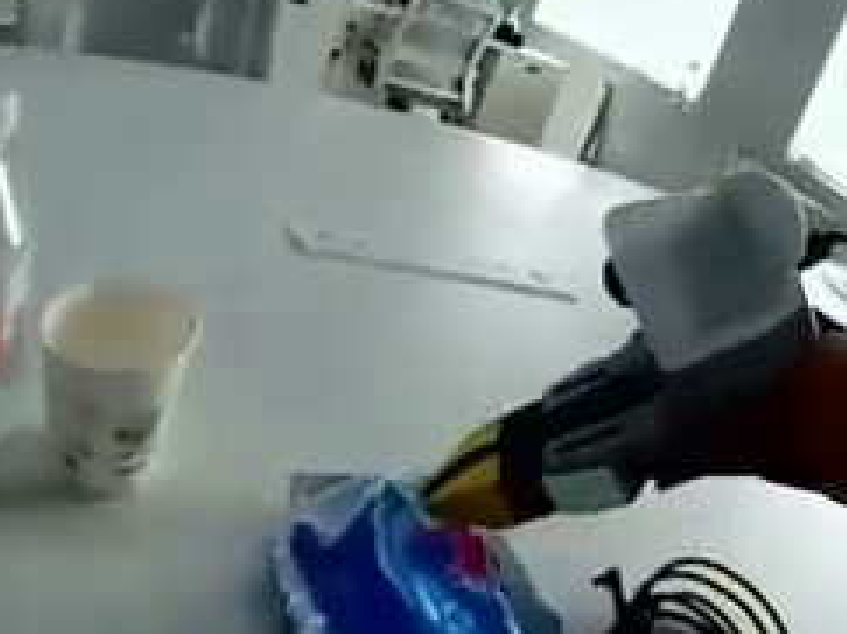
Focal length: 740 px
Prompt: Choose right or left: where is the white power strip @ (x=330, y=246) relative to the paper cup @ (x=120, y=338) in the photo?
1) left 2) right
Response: 2) right

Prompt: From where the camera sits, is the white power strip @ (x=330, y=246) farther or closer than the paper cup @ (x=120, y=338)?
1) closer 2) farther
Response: 2) farther

